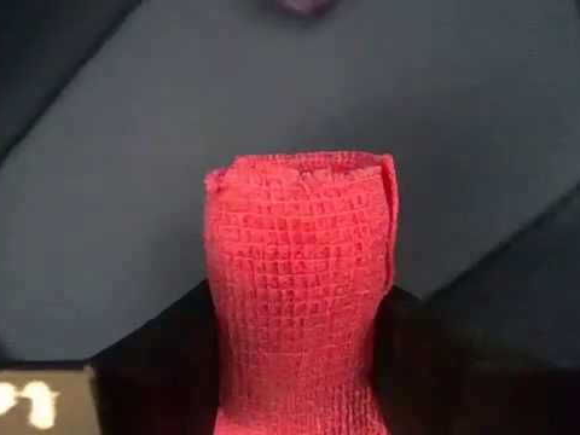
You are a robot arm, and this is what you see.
[INFO] true distance pixel <25, 134> to pixel <564, 233> (meters): 0.264
[INFO] pixel <17, 99> depth estimate (meters): 0.167
[INFO] pixel <430, 399>–pixel <249, 33> distance (meters): 0.167
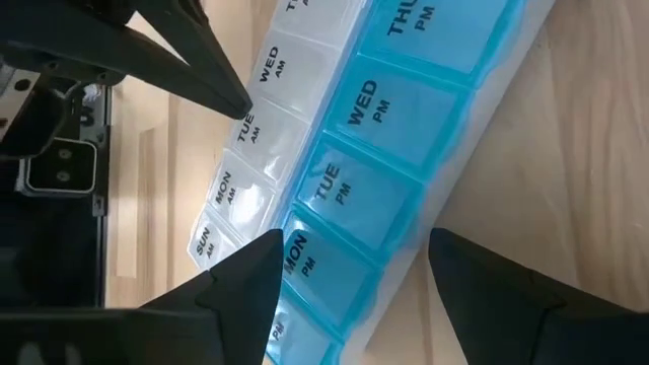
[INFO] true distance pixel <430, 292> to pixel <357, 298> (meters): 0.029
[INFO] pixel <276, 263> depth estimate (meters): 0.092
[INFO] pixel <315, 178>–pixel <276, 263> distance (meters): 0.037
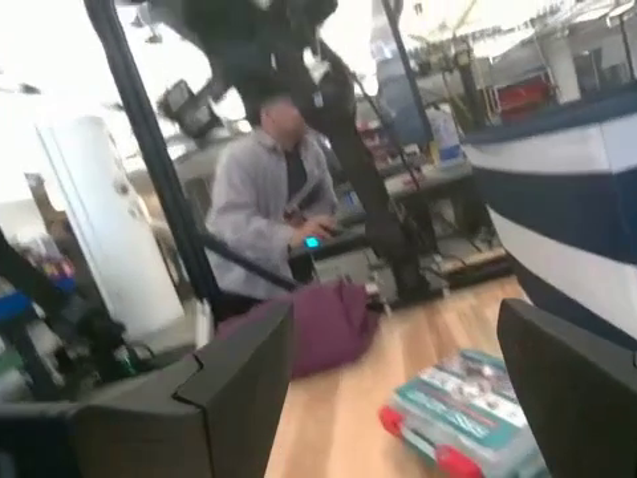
[INFO] true distance pixel <624, 202> to pixel <462, 314> (meters): 0.446
[INFO] pixel <317, 400> depth estimate (meters): 0.549
[INFO] pixel <317, 400>–pixel <52, 251> distance (meters): 4.014
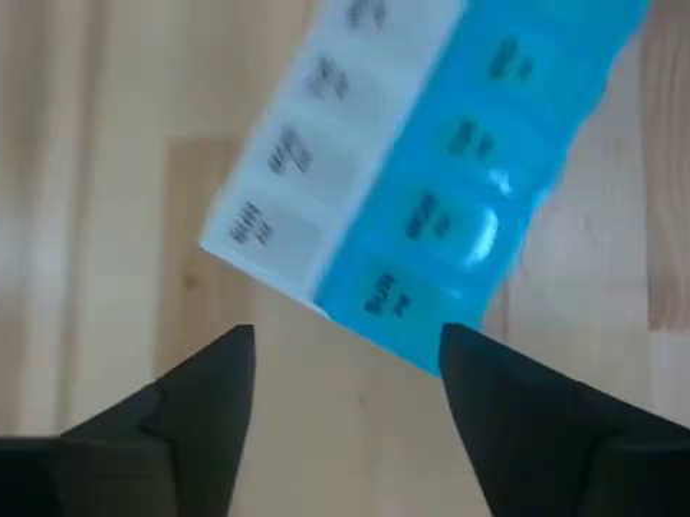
[INFO] true distance pixel <91, 124> to pixel <138, 69> (meters): 0.031
[INFO] pixel <48, 175> depth estimate (meters): 0.189
[INFO] pixel <630, 148>–pixel <555, 277> distance (meters): 0.051
